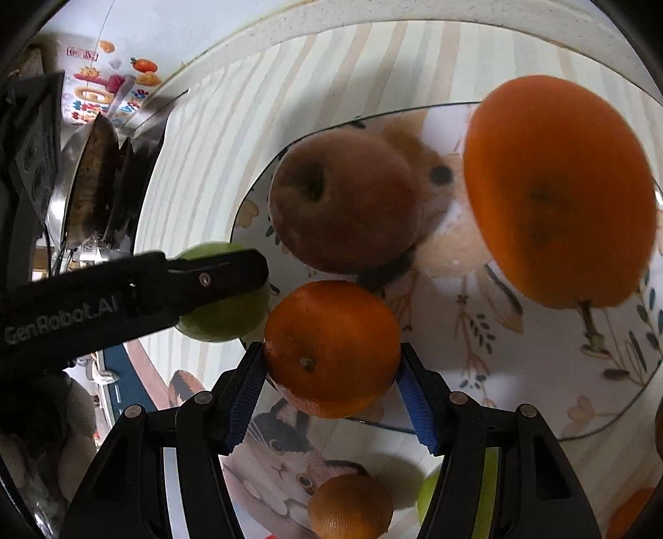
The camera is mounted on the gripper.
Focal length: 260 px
The photo places the point at [155, 205] at a depth of thirty-two centimetres.
The photo places the orange near [332, 348] at a depth of nine centimetres.
The photo places the point at [304, 447] at a depth of seventeen centimetres.
The photo places the point at [313, 426] at a depth of sixteen centimetres.
The photo places the point at [200, 379] at a depth of twenty-four centimetres.
The photo places the point at [190, 117] at a depth of twenty-nine centimetres.
The point at [412, 368] and the point at [220, 145] differ in depth, and the closer of them is the point at [412, 368].
